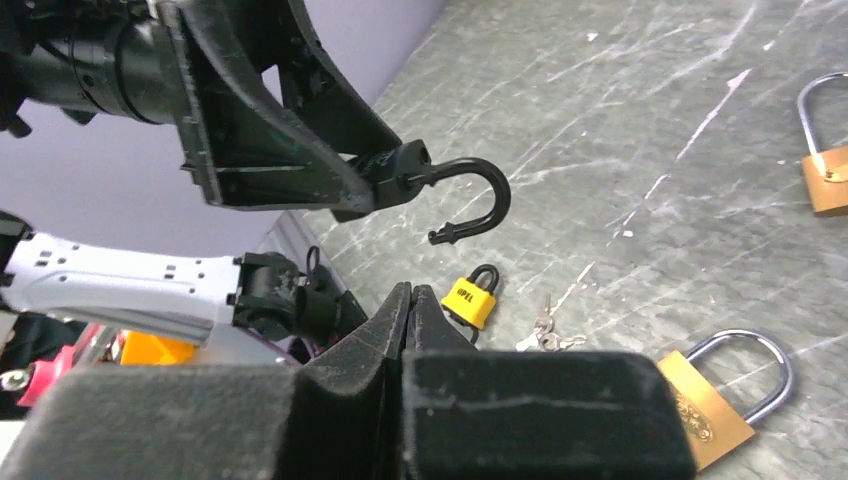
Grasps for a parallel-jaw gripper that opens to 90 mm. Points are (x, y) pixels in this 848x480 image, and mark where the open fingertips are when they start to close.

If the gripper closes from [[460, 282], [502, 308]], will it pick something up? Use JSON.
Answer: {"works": true}

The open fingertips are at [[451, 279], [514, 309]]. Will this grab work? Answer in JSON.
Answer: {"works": true}

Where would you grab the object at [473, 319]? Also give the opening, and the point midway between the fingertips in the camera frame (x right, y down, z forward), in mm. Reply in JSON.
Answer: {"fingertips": [[452, 280], [506, 323]], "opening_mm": 87, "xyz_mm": [47, 64, 448]}

